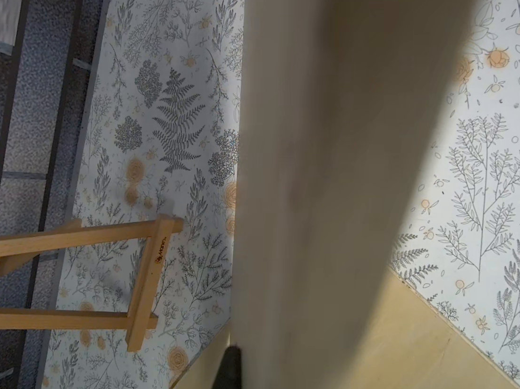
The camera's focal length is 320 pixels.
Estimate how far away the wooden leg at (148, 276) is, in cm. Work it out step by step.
Real size ≈ 19.2 cm
Edges: (129, 350), (165, 215)
Apparent size = √((165 - 129)² + (350 - 215)²) = 140 px
Distance from the camera = focal length × real size / apparent size = 320 × 19.2 / 140 = 43.9 cm
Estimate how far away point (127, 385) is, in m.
0.535
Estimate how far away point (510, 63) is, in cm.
33.8
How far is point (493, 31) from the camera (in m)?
0.345
